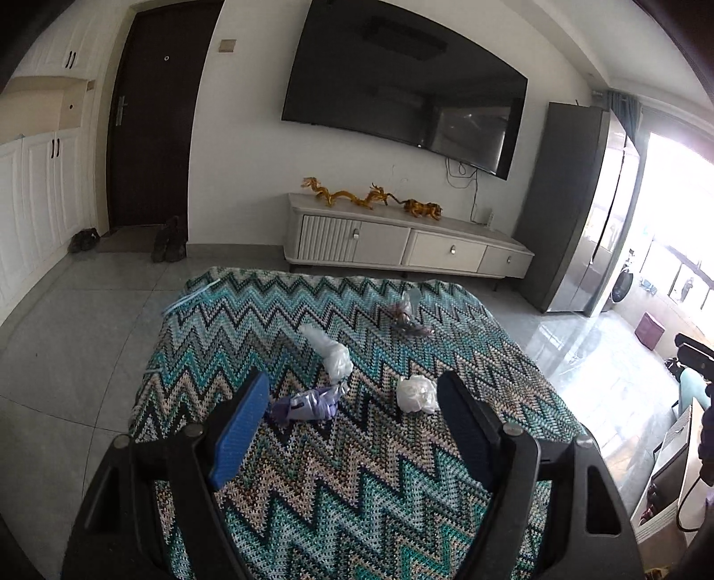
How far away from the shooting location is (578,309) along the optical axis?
6.596 feet

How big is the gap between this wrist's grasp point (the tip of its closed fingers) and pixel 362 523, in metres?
0.17

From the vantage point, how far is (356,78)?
109.3 cm

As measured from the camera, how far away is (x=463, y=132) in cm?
141.4

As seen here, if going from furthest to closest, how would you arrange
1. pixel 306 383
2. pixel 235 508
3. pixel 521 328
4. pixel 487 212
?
pixel 487 212 → pixel 521 328 → pixel 306 383 → pixel 235 508

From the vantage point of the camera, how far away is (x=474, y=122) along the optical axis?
1381mm

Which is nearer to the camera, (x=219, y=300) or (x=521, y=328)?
(x=219, y=300)

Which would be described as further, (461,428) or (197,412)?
(197,412)

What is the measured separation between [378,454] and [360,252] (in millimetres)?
1270

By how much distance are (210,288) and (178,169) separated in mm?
1863

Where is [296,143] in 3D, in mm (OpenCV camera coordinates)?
(-304, -842, 1272)

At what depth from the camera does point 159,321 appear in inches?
37.85

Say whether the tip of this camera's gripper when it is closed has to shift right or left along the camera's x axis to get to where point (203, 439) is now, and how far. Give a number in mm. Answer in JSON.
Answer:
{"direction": "left", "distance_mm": 46}

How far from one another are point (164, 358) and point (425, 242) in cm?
147.8

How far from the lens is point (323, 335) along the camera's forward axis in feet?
1.16

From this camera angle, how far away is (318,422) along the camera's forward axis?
10.58 inches

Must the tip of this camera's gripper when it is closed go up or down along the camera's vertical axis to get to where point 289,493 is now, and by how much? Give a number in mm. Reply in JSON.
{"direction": "down", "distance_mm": 136}

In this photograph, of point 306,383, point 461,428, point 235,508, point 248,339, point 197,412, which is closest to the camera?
point 461,428

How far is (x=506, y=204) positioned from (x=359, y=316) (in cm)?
206.3

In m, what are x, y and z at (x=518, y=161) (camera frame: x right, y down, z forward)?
(1.323, -1.113, 1.693)

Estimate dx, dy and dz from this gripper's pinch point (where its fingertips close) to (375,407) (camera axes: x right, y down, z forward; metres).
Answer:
(0.025, 0.089, 0.171)

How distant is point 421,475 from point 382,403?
10.2cm

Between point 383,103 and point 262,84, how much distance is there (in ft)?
2.17

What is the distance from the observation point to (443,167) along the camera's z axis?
1.59 meters

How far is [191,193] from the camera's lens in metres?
1.27

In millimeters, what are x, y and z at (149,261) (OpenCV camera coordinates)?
(-1242, -239, 1323)

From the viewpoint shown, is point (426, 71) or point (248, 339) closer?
point (248, 339)
